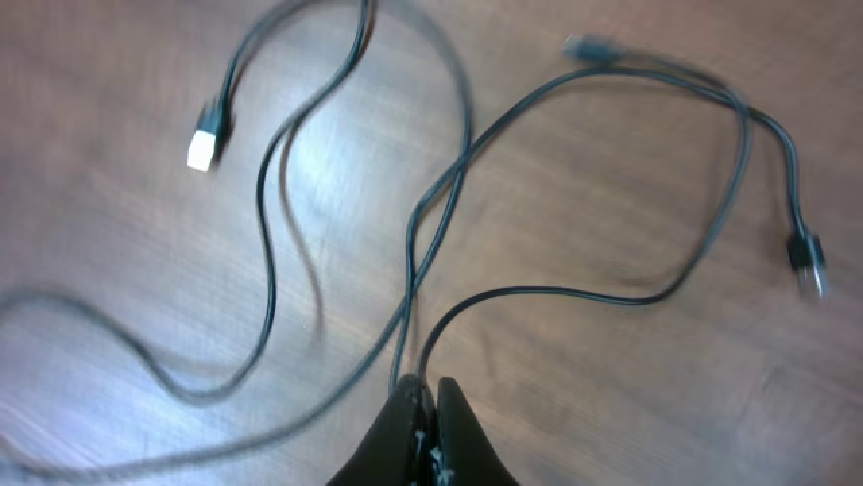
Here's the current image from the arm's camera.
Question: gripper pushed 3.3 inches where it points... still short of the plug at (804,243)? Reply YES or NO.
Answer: YES

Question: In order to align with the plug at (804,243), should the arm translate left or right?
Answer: right

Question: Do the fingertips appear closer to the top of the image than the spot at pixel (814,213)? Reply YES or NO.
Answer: NO

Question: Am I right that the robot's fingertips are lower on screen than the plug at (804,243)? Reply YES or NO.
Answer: YES

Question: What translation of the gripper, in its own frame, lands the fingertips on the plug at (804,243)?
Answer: 7.4 inches right, then 0.9 inches down, then 5.0 inches forward

